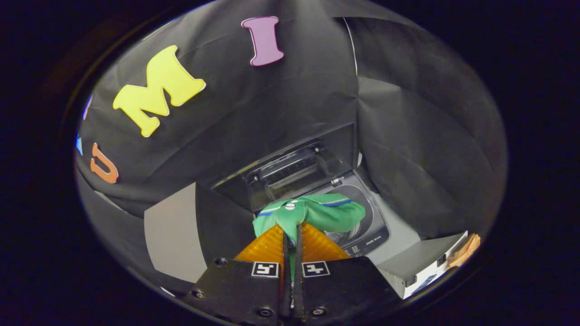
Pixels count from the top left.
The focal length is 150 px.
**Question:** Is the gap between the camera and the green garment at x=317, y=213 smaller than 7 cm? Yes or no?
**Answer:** No.

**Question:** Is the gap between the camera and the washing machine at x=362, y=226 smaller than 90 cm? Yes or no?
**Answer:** Yes.

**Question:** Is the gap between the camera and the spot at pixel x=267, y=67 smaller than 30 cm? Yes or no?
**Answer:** No.

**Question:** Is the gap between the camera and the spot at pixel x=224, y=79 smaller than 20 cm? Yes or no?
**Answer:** No.

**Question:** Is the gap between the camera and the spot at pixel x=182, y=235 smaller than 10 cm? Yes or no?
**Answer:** No.

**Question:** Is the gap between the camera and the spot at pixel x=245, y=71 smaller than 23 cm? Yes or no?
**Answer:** No.

